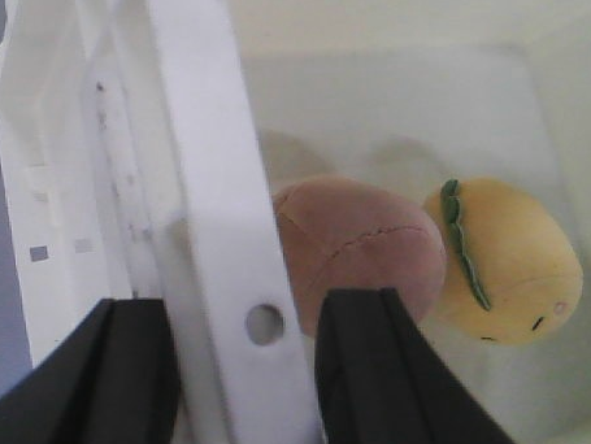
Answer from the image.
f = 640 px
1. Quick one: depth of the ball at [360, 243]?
10.8 in
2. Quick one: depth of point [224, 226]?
3.6 in
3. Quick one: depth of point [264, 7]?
12.5 in
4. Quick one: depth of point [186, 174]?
3.7 in
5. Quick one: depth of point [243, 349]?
3.6 in
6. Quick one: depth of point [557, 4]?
15.8 in
